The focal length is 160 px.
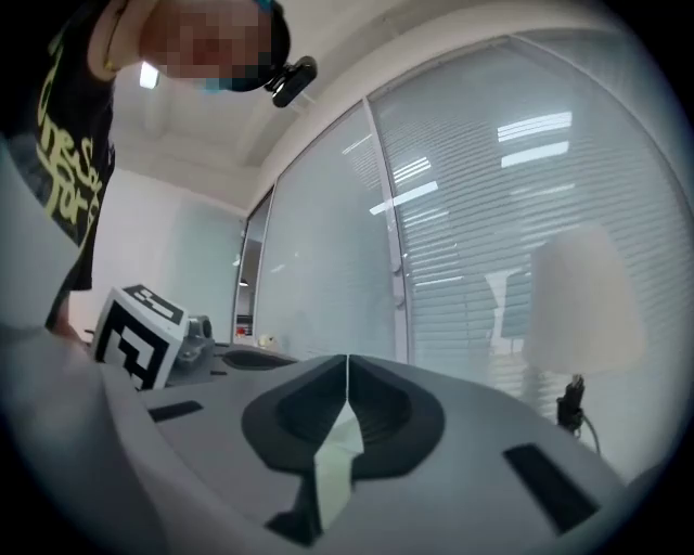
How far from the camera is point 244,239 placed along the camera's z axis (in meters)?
1.847

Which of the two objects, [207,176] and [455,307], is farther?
[207,176]

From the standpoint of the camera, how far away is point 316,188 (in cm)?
82.3

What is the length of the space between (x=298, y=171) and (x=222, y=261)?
137.8 cm

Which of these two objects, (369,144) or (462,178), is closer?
(462,178)

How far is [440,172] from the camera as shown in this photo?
39.6 cm

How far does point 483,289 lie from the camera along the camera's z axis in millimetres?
306

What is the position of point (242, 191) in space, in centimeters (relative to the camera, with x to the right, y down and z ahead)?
(-143.1, -116.1, 188.2)

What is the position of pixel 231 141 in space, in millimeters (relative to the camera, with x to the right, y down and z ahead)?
(-1494, -1747, 1501)

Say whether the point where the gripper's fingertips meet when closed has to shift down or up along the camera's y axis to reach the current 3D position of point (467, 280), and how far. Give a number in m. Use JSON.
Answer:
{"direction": "up", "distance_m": 0.042}

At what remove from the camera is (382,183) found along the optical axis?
537 millimetres

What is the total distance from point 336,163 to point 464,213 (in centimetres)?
67.6

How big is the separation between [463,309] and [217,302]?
210.0 centimetres

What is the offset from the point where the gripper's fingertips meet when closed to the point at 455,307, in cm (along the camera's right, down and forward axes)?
(26.6, 2.2, 23.7)

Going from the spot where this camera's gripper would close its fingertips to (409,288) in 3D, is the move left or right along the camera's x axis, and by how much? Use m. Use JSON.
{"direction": "right", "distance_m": 0.179}

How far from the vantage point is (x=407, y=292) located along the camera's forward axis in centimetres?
42.8

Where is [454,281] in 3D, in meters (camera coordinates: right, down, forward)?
(0.262, 0.014, 0.354)

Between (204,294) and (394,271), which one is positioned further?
(204,294)

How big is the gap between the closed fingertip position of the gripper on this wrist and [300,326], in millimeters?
666

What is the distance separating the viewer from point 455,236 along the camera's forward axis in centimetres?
36.2

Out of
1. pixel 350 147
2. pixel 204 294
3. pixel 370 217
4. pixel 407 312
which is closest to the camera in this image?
pixel 407 312

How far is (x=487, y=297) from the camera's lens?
0.298 meters

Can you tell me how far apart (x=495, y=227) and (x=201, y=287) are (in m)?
2.225

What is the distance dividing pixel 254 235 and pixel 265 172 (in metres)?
0.777

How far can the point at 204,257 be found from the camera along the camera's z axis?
1.474 m

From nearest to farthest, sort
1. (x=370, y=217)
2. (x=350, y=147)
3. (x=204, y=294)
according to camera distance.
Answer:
(x=370, y=217) → (x=350, y=147) → (x=204, y=294)

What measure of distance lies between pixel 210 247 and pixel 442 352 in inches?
86.51
